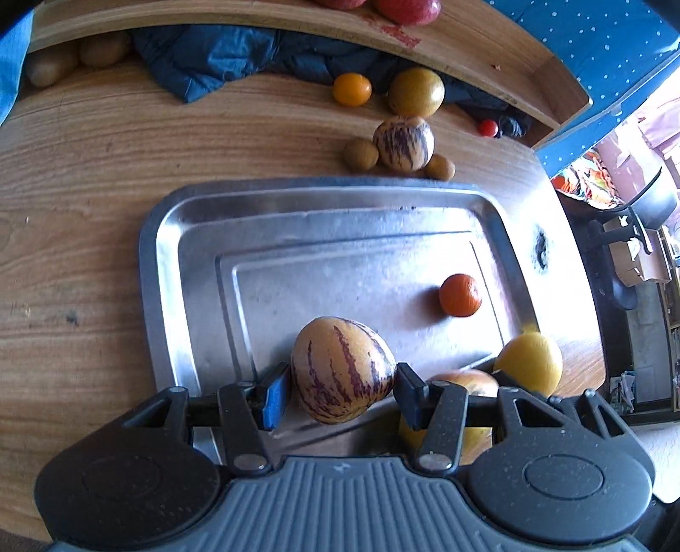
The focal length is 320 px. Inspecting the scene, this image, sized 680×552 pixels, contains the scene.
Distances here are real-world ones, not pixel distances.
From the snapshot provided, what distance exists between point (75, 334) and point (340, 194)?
19.2 cm

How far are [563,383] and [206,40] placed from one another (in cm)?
46.4

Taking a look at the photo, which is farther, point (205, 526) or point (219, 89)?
point (219, 89)

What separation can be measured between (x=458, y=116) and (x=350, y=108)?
6.23 inches

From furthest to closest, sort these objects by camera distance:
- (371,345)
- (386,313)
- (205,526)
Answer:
(386,313) → (371,345) → (205,526)

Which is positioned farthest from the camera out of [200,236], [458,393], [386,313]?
[386,313]

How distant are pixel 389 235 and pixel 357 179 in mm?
47

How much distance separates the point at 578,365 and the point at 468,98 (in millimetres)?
345

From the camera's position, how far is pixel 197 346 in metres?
0.158

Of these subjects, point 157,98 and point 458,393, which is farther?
point 157,98

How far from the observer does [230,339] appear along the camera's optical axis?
16.6 cm

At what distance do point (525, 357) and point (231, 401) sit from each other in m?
0.193

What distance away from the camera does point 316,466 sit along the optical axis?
0.190 ft

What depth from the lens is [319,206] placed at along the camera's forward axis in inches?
8.15

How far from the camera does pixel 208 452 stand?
0.138 meters

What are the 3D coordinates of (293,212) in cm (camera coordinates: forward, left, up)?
(20.1, 3.2, 5.3)

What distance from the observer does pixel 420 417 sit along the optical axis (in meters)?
0.103

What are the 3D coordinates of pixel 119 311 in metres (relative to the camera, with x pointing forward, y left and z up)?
(0.145, 0.125, -0.010)

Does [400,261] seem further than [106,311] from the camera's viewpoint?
Yes

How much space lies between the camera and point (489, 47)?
296 mm

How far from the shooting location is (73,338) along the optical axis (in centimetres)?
12.9

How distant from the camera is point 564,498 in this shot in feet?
0.130

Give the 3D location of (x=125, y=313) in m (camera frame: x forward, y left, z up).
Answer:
(0.146, 0.121, -0.011)
